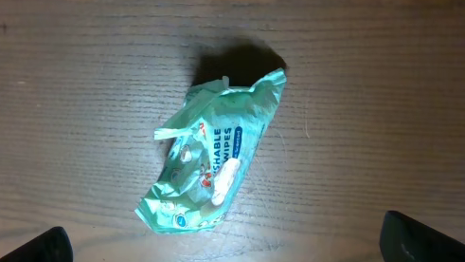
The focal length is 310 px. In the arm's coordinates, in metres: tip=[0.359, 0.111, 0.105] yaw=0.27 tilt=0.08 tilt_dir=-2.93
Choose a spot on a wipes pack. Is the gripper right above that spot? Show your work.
Wipes pack: at (214, 157)
Spot straight below the gripper: (227, 144)
Offset right in the image ≈ -0.006 m
Offset up in the image ≈ -0.007 m
Image right, in the arm's axes = (cos(yaw), sin(yaw)) = (cos(0.27), sin(0.27)) = (0.964, 0.267)
Image up, in the arm's axes = (-sin(yaw), cos(yaw)) = (-0.267, 0.964)
Move = offset right · image right + offset up · image up = -0.006 · (0.964, 0.267) + (-0.007) · (-0.267, 0.964) = (-0.004, -0.008) m
Target = tip + move = (0.359, 0.111) + (-0.004, -0.008) = (0.355, 0.103) m
Length of the move = √((-0.004)² + (-0.008)²) = 0.009 m
Lined up (within 0.02 m)? 0.009 < 0.02, so yes
